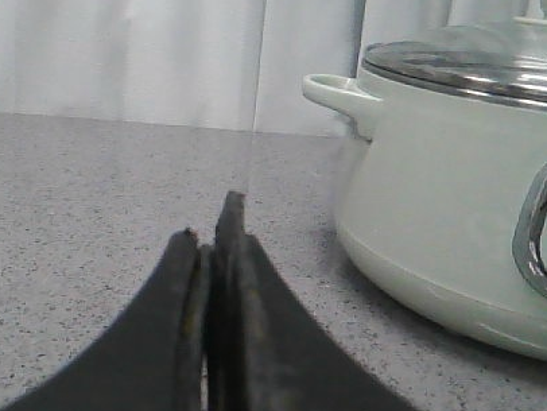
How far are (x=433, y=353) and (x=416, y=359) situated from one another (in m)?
0.013

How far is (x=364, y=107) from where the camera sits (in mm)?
368

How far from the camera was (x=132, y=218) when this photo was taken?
0.485 meters

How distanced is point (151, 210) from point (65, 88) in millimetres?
321

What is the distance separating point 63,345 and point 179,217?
0.188 m

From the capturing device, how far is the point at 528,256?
0.316 metres

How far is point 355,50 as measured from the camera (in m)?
0.773

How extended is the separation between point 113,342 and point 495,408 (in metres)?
0.274

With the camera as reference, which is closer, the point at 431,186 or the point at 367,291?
the point at 431,186

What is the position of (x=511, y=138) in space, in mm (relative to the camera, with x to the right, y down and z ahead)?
(109, -32, 313)

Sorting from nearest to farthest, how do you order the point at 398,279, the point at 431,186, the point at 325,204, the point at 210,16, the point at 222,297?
the point at 222,297 < the point at 431,186 < the point at 398,279 < the point at 325,204 < the point at 210,16

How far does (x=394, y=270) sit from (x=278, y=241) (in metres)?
0.126

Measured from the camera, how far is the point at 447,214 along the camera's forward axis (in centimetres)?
33.7

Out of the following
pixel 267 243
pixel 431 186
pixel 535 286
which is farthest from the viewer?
pixel 267 243

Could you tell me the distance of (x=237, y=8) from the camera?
0.734 meters

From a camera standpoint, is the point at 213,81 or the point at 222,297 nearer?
the point at 222,297

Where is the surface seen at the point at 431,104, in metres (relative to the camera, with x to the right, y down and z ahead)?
(0.079, -0.051, 0.336)

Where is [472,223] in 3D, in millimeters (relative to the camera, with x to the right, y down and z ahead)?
(95, 8, 330)

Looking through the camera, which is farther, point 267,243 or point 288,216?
point 288,216

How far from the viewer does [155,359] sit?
0.078 m

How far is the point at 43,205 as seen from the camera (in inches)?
19.34

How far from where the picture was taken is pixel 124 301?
1.208ft

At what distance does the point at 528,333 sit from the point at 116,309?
8.09 inches
